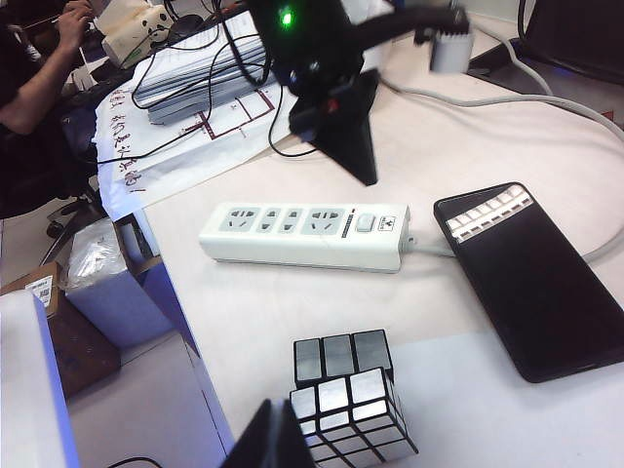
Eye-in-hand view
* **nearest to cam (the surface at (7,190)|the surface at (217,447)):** The surface at (217,447)
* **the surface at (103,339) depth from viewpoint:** 52.8 in
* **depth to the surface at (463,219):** 14.8 in
